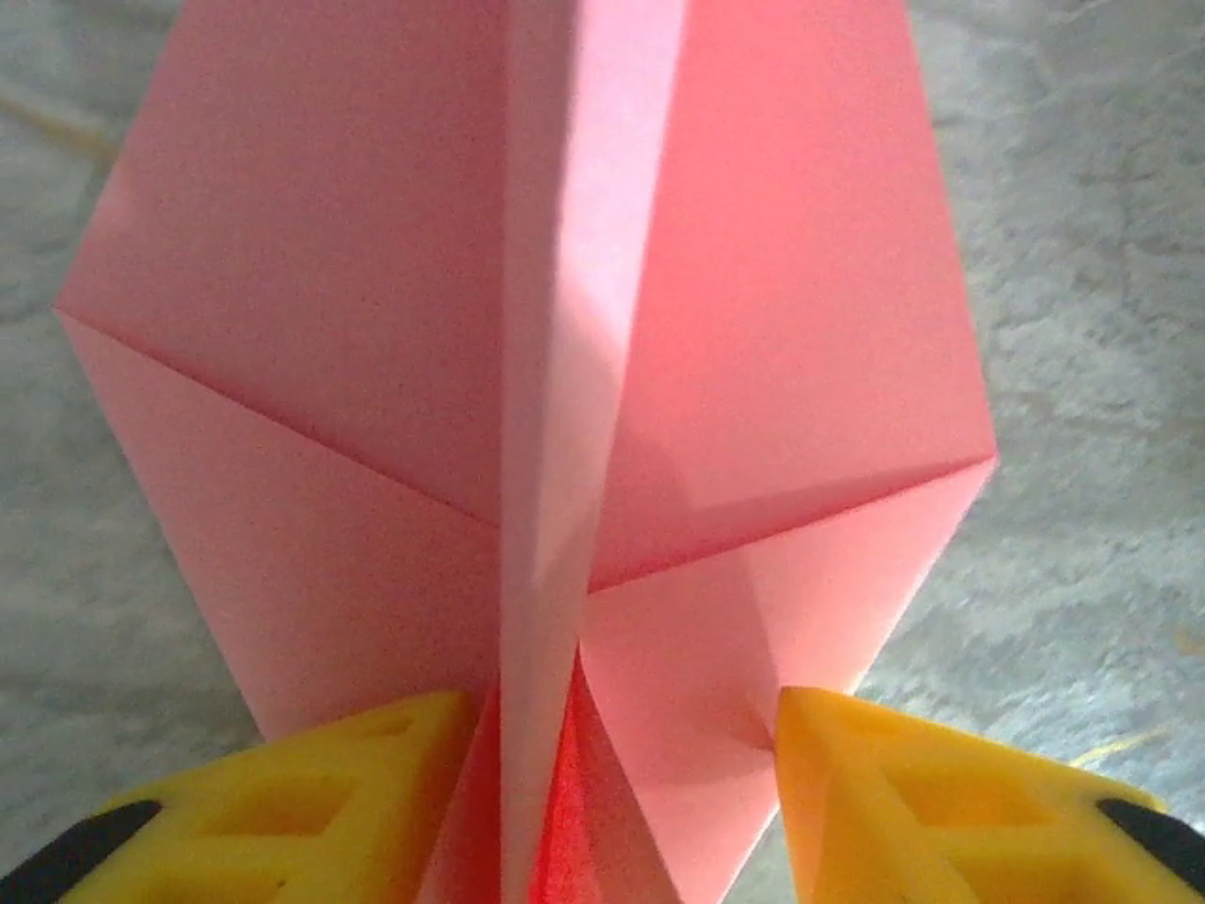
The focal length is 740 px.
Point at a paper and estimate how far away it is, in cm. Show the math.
Location: (524, 343)
Edges: (127, 452), (993, 452)
Apparent size = 993 - 127 = 866 px
True size ≈ 10.6 cm
Distance from the camera = focal length * true size / apparent size = 740 * 10.6 / 866 = 9.1 cm
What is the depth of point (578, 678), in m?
0.083
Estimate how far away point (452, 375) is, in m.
0.082
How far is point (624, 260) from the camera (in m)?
0.087
